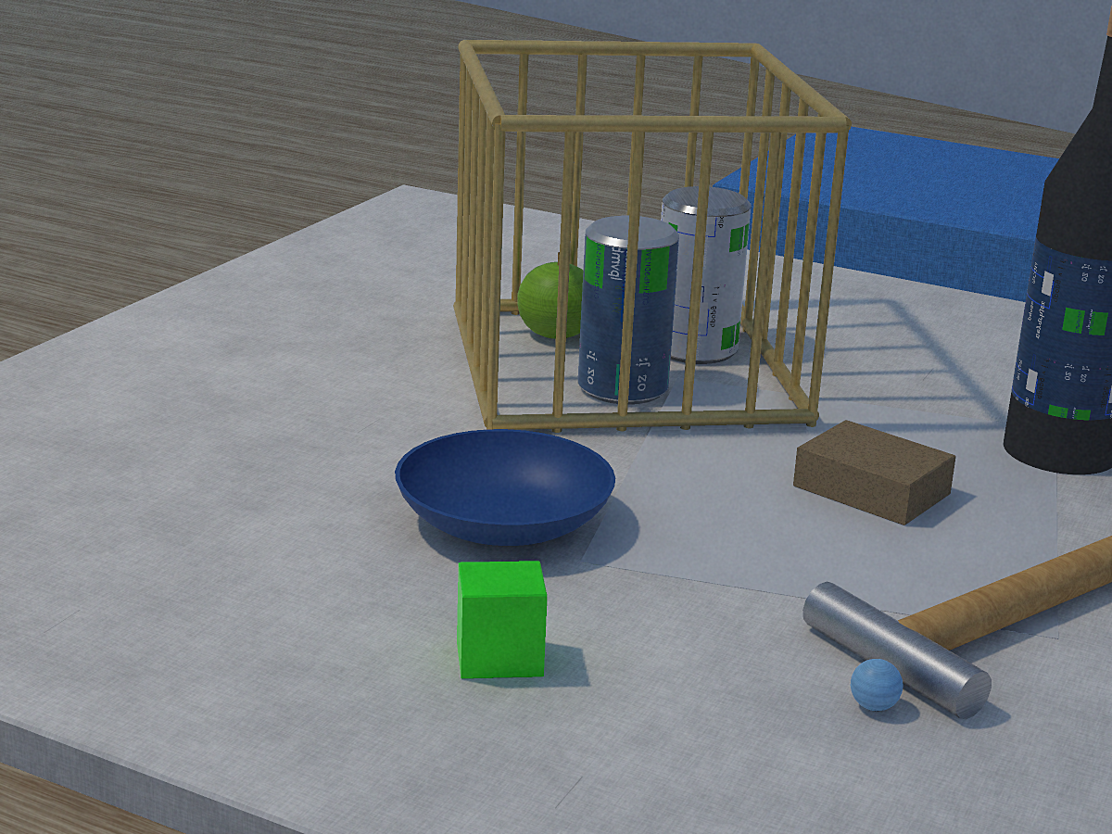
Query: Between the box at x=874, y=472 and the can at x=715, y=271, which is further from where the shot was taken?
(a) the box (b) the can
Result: b
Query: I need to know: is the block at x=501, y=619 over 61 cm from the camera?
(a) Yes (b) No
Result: a
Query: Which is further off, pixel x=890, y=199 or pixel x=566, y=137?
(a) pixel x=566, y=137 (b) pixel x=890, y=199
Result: b
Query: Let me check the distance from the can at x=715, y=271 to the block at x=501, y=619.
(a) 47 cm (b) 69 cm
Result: a
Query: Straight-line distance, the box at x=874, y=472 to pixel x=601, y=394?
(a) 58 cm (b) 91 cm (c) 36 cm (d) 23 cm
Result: d
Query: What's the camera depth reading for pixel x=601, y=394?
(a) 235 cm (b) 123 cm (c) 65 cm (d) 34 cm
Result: b
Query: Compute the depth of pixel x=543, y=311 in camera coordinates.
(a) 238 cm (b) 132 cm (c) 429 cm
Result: b
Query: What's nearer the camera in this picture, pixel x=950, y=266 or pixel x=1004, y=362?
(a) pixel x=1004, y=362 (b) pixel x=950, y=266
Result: a
